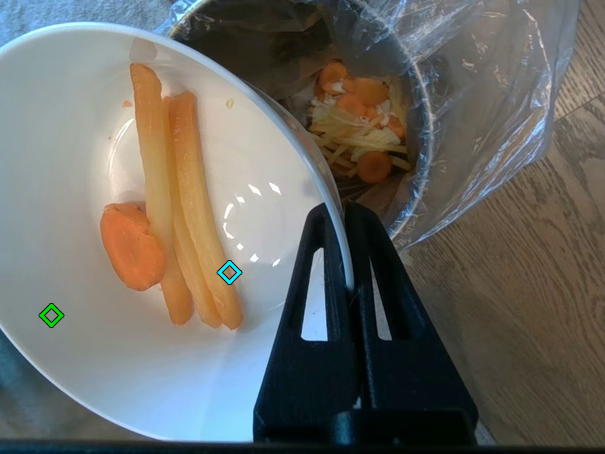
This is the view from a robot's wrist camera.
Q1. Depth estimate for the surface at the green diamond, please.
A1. 5.3 inches

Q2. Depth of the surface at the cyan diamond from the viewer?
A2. 5.9 inches

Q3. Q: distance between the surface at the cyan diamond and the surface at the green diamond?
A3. 2.4 inches

